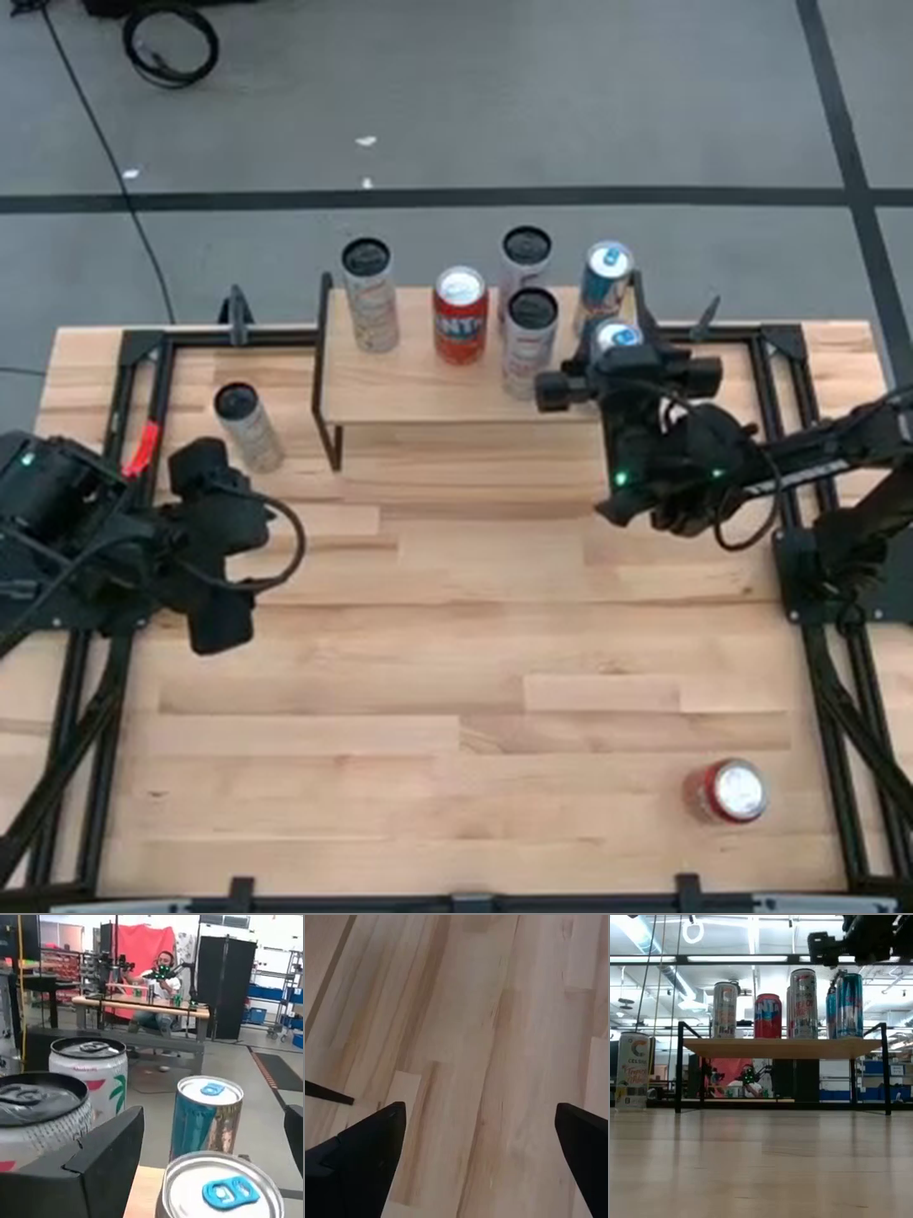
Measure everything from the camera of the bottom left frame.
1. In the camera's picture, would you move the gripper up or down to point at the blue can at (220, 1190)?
down
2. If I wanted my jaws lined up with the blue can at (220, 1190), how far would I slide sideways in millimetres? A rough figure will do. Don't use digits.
right two millimetres
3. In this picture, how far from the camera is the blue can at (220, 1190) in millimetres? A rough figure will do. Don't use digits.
one hundred nineteen millimetres
